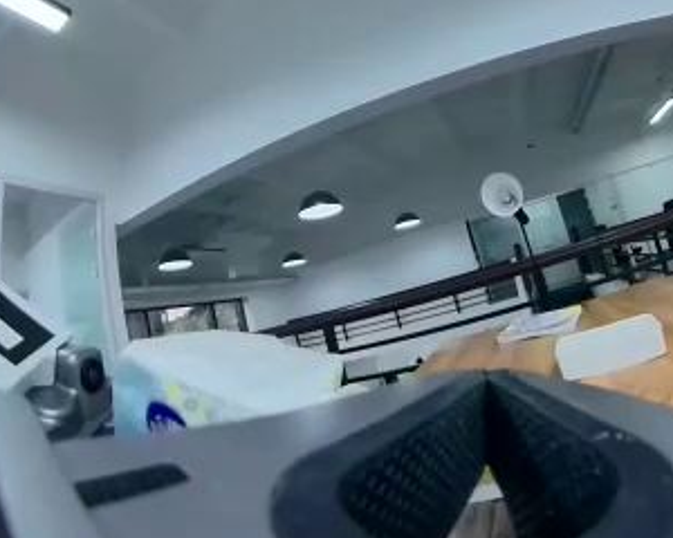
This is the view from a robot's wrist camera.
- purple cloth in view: false
- lens-to-surface at x=220, y=153 distance: 8.4 ft
- estimated depth of the surface at x=299, y=236: 25.7 ft
- which farther the container at pixel x=609, y=344 or the surface at x=315, y=297: the surface at x=315, y=297
